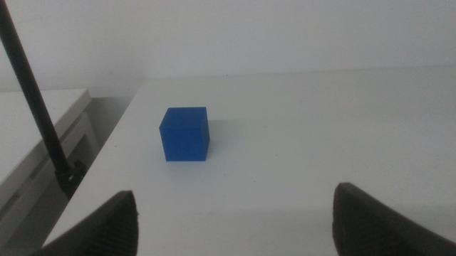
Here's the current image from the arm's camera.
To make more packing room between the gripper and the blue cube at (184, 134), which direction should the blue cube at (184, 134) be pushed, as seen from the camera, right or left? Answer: left
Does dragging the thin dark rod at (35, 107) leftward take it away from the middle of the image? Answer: yes
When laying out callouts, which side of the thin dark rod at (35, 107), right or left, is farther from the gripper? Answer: left
